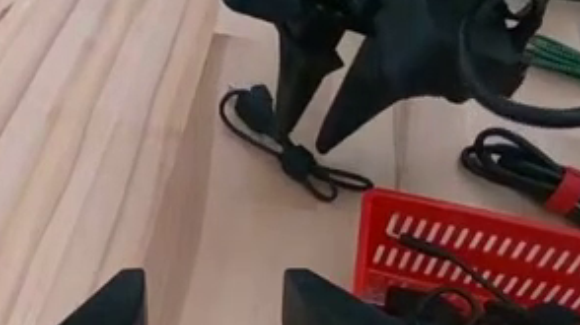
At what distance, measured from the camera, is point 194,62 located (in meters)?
0.470

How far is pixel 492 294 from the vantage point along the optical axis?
0.360 metres

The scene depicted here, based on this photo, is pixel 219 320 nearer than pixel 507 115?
No

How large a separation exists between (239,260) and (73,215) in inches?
4.01

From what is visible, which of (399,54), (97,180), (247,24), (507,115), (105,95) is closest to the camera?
(507,115)

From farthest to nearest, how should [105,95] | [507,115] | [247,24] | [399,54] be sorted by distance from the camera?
[247,24] > [105,95] > [399,54] > [507,115]

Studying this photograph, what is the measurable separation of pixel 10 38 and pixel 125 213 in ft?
0.621

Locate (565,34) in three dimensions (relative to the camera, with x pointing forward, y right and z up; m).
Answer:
(0.554, 0.209, 0.099)

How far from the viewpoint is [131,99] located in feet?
1.428

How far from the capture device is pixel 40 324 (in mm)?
317

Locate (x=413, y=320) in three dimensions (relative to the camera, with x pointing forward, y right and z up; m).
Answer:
(0.303, 0.054, -0.072)

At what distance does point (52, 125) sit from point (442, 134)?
0.861 feet

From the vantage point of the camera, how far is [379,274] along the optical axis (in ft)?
1.179

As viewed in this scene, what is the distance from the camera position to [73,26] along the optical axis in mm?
477

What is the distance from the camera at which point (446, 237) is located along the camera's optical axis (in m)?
0.349

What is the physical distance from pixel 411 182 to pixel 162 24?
0.221m

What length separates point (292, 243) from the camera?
0.380 meters

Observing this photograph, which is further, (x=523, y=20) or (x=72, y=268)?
(x=72, y=268)

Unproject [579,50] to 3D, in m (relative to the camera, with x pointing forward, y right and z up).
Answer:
(0.545, 0.216, 0.085)

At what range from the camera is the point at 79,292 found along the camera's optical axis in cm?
33.3

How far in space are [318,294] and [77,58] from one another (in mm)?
404

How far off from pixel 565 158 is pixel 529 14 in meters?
0.178

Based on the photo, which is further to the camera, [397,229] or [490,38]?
[397,229]
